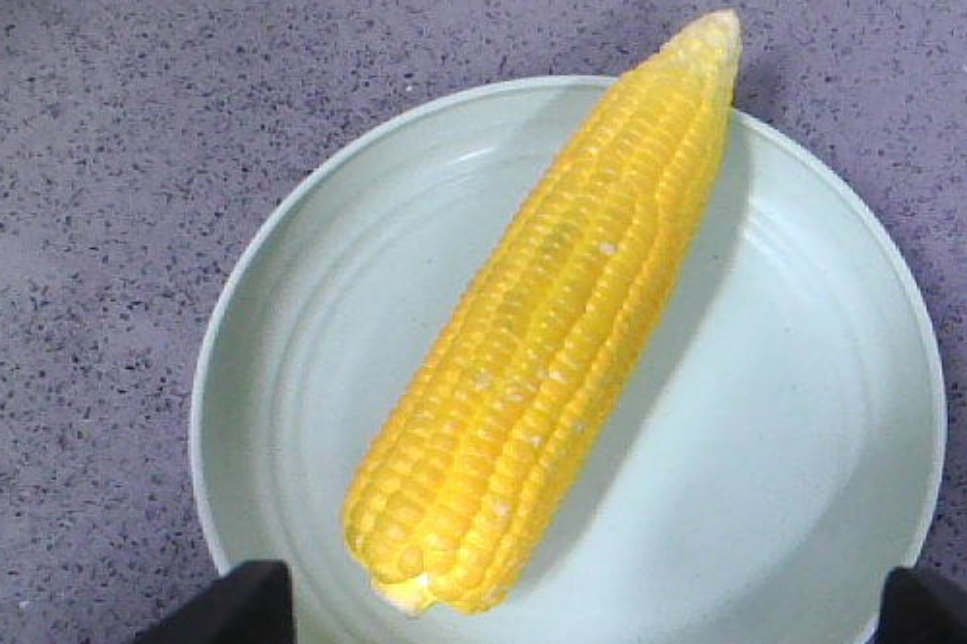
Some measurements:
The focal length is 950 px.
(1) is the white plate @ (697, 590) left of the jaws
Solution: no
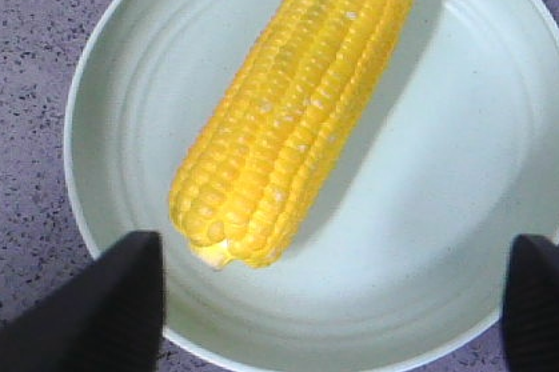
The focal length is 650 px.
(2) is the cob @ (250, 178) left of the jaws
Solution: yes
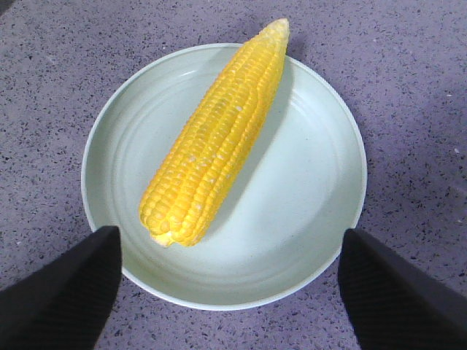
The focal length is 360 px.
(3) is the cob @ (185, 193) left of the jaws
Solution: yes
